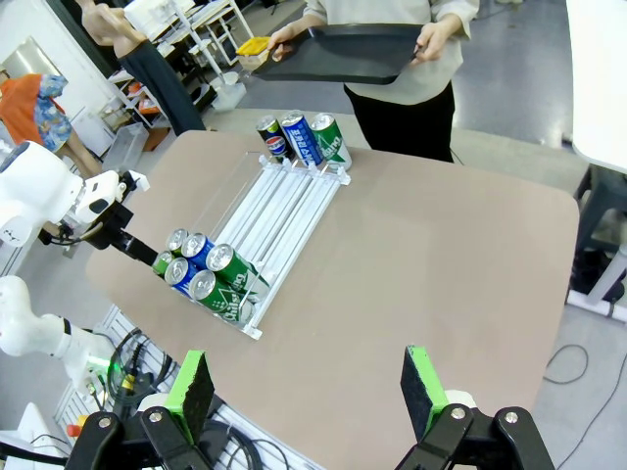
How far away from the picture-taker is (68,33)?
109.84 inches

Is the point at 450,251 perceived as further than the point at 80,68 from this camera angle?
No

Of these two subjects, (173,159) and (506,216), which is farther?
(173,159)

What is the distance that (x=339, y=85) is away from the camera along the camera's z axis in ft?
8.31

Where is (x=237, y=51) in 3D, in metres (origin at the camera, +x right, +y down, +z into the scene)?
(-0.739, -1.863, 3.054)

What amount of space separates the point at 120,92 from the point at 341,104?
2.34 metres

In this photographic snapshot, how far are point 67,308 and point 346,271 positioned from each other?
2758mm

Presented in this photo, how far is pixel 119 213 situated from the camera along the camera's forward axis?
53.3 centimetres

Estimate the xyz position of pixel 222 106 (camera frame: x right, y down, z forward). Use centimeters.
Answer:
(-79.1, -119.5, 287.4)

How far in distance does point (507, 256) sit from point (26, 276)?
430.8 centimetres

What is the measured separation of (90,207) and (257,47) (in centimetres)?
307.1

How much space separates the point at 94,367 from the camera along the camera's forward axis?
2.761ft

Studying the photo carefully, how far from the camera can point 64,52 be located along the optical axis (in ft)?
9.36

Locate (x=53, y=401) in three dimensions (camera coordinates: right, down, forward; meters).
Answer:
(-1.921, 1.165, 1.937)

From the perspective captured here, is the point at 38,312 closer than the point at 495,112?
No

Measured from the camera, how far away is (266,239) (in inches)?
28.94

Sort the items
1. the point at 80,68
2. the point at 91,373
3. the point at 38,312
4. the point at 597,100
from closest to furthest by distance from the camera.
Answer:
the point at 597,100
the point at 91,373
the point at 38,312
the point at 80,68

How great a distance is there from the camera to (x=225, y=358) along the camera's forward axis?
0.63 metres

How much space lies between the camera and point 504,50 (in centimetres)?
214.4

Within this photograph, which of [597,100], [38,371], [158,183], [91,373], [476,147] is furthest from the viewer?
[38,371]

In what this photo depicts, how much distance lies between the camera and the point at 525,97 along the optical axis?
1.84 metres

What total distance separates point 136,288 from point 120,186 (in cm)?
36.8

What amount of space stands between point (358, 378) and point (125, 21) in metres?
2.42
